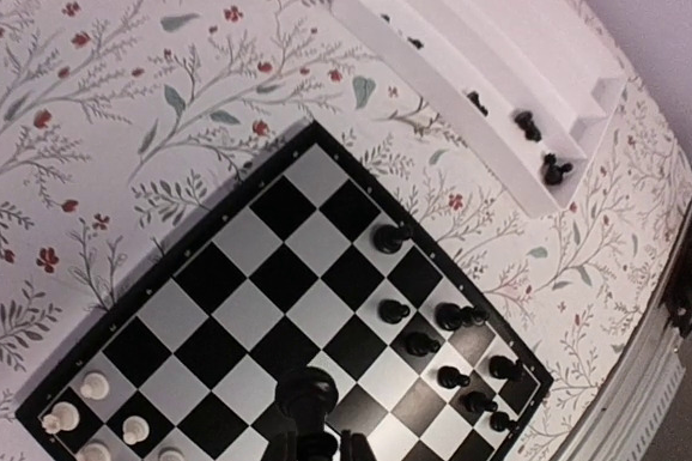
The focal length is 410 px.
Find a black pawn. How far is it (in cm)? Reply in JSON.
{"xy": [389, 237], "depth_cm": 26.3}
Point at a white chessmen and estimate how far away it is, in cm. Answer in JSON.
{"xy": [62, 417], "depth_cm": 19.5}
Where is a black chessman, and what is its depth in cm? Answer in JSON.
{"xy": [393, 311], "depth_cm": 25.2}
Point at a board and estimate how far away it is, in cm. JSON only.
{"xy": [273, 287], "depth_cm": 24.7}
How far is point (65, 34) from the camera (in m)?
0.258
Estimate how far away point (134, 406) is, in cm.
21.3
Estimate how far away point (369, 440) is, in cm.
24.1
